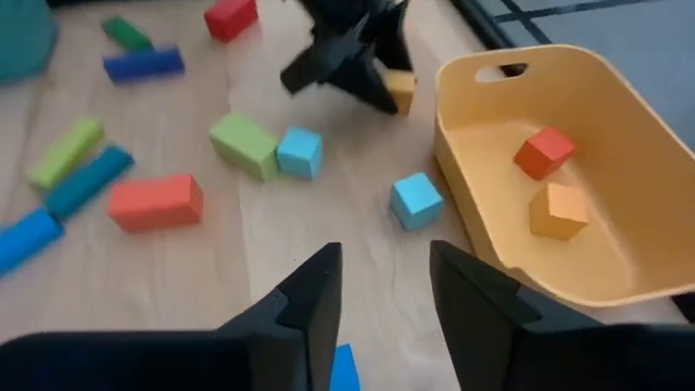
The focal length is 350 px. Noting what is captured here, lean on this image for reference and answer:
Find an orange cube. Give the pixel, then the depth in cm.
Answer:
(559,210), 26.2 cm

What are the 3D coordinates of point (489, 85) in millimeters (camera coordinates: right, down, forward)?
(121, -97, 303)

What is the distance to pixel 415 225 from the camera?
27.9 centimetres

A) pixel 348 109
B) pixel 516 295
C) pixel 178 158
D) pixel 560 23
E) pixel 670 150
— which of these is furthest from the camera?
pixel 560 23

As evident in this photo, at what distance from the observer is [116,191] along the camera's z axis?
0.881 feet

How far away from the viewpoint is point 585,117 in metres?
0.299

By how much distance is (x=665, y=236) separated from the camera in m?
0.247

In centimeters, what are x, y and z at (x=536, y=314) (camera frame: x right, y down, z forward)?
(3.4, 2.1, 6.3)

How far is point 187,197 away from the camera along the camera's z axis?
0.266 meters

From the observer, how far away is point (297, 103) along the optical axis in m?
0.365

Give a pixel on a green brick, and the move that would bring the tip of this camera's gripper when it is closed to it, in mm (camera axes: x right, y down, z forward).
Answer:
[244, 143], offset (-98, -64, 186)

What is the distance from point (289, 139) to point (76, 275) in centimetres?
19.1

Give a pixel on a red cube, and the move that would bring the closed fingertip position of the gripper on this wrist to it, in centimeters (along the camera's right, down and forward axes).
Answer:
(545, 152), offset (15.3, -5.6, 18.2)

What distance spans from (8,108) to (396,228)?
1.332 feet

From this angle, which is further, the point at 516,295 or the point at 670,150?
the point at 670,150

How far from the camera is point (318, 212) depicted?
29.5cm

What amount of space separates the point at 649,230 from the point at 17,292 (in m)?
0.464

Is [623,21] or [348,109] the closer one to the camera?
[348,109]

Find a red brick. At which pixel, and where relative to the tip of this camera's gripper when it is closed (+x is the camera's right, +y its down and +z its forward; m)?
(155, 203), offset (-0.155, -0.014, 0.154)

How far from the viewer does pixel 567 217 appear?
0.846 ft

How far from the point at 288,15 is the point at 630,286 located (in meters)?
0.458
